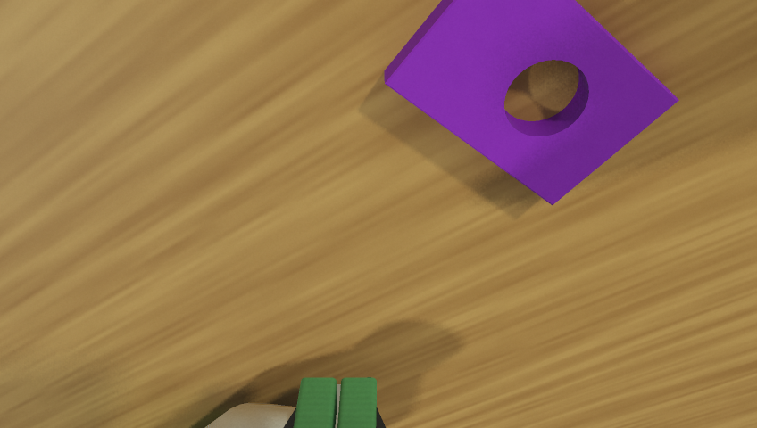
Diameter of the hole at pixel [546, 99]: 2 centimeters
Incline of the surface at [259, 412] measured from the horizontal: 57°
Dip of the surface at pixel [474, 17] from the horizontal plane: 0°
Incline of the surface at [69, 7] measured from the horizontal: 0°
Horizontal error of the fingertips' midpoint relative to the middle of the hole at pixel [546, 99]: 8 centimeters
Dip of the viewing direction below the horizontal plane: 53°
